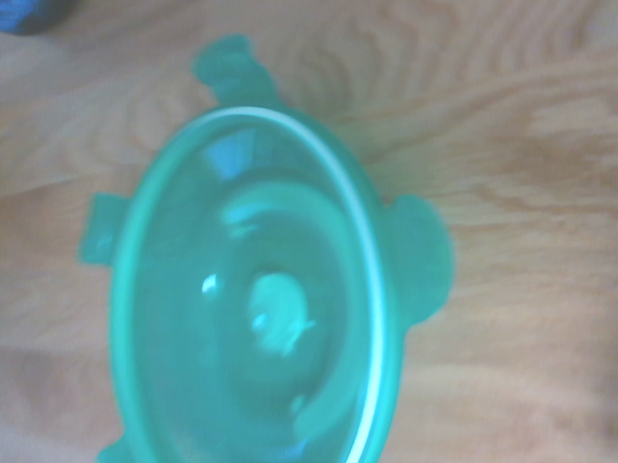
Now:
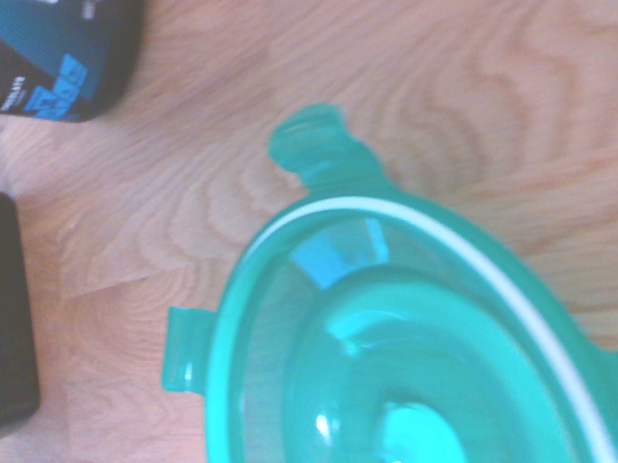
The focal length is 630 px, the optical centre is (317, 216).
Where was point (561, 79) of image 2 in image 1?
[406, 40]
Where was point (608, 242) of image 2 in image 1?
[420, 156]
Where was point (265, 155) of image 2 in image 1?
[189, 80]
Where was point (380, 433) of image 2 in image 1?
[252, 296]
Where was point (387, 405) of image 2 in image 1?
[258, 274]
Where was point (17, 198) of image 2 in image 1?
out of view
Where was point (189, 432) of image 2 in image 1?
[95, 311]
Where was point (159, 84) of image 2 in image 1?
[104, 11]
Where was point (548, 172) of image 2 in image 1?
[390, 106]
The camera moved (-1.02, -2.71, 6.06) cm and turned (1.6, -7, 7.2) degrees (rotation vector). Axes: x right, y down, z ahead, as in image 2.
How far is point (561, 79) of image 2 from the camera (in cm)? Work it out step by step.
In image 1: (406, 40)
Lens distortion: small
Without the rotation = (406, 40) rotated by (-1.6, 7, -7.2) degrees = (463, 40)
Disparity in x = 463 − 561 = -98 px
Pixels from centre = 463 − 317 = 146 px
Depth = (focal length × move right − pixels from centre × move ahead) / disparity = (630 × (-1.02) − 146 × 6.06) / (-98) = (-642.6 − 884.76) / (-98) = -1527.36 / (-98) = 15.6 cm
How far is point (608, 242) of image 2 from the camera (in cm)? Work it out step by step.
In image 1: (420, 156)
Lens distortion: small
Without the rotation = (420, 156) rotated by (-1.6, 7, -7.2) degrees = (493, 155)
Disparity in x = 493 − 608 = -115 px
Pixels from centre = 493 − 317 = 176 px
Depth = (focal length × move right − pixels from centre × move ahead) / disparity = (630 × (-1.02) − 176 × 6.06) / (-115) = (-642.6 − 1066.56) / (-115) = -1709.16 / (-115) = 14.9 cm
